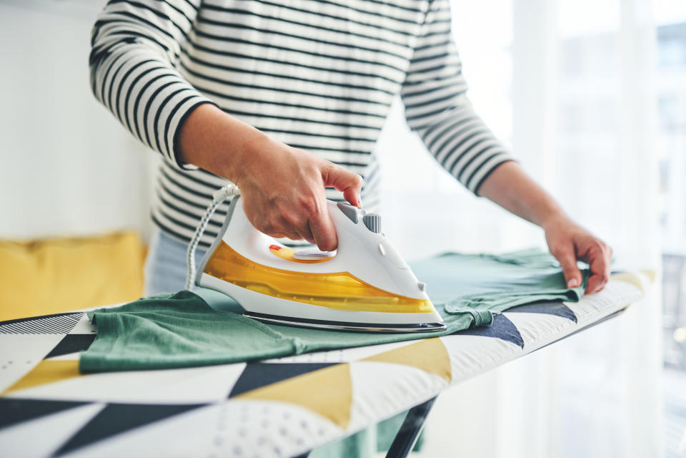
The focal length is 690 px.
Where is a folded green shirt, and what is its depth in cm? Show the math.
Pixel: (254, 340)
Edges: (83, 354), (587, 275)
Apparent size = sqrt((587 - 83)^2 + (354 - 275)^2) = 510 px
True size: about 53.1 cm
Depth = focal length * true size / apparent size = 690 * 53.1 / 510 = 71.8 cm
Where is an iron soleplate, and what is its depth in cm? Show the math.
Pixel: (344, 325)
Edges: (243, 315), (444, 329)
Apparent size = sqrt((444 - 243)^2 + (329 - 315)^2) = 201 px
True size: about 21.4 cm
Depth = focal length * true size / apparent size = 690 * 21.4 / 201 = 73.5 cm
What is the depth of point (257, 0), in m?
0.959
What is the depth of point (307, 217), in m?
0.708
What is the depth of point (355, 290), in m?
0.746
